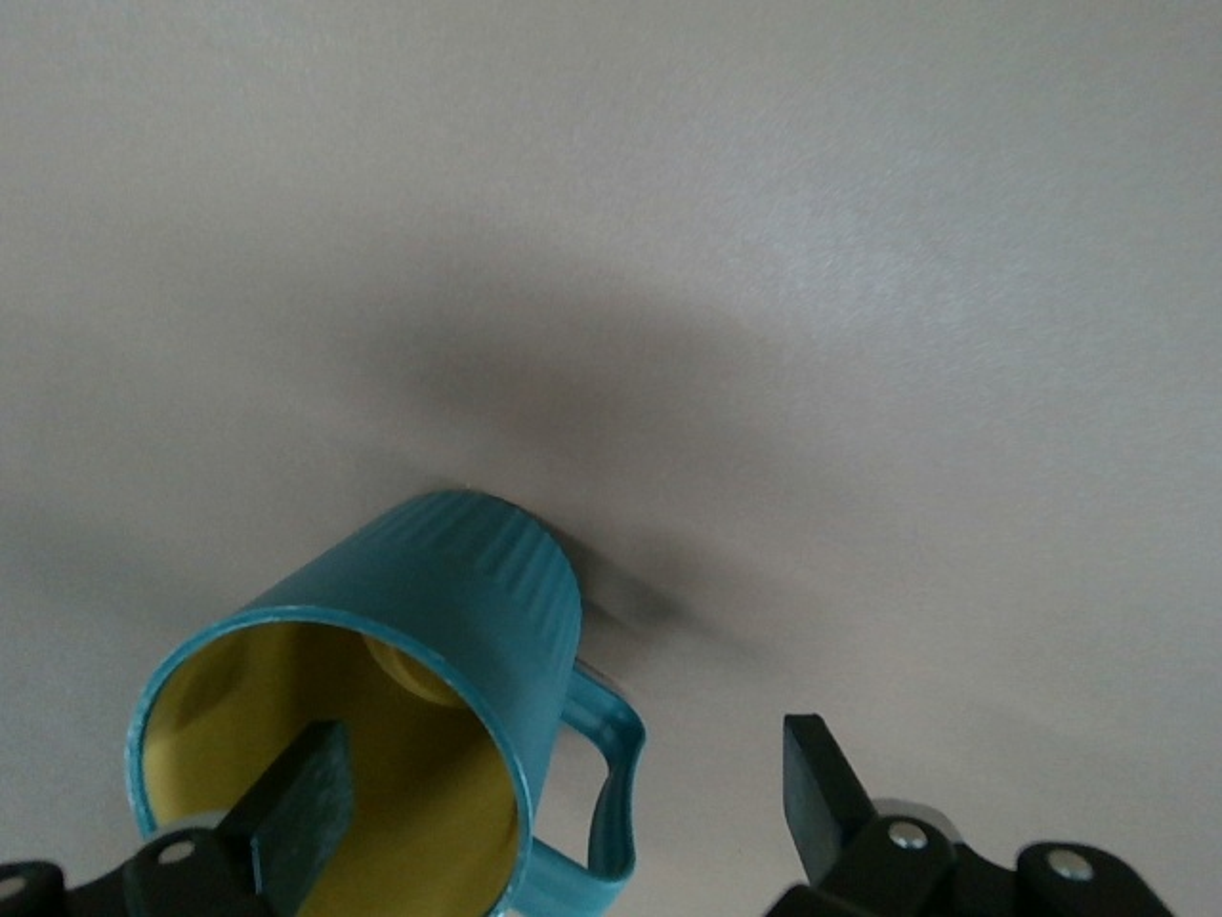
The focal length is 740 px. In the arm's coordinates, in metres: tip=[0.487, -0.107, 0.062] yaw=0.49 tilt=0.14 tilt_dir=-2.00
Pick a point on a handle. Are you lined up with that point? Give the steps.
Handle: pixel (562, 887)
Spot straight below the gripper: (604, 605)
Offset right in the image ≈ -0.003 m
Offset up in the image ≈ -0.042 m
Image right, in the arm's axes = (cos(yaw), sin(yaw)) = (cos(0.49), sin(0.49)) = (0.882, 0.471)
Image up, in the arm's axes = (-sin(yaw), cos(yaw)) = (-0.471, 0.882)
Move = offset right × image right + offset up × image up = -0.003 × (0.882, 0.471) + (-0.042) × (-0.471, 0.882) = (0.017, -0.038) m
Target = tip + move = (0.487, -0.107) + (0.017, -0.038) = (0.504, -0.145) m
Distance to move = √(0.017² + (-0.038)²) = 0.042 m
Lined up (within 0.02 m)? 0.042 ≥ 0.02, so no
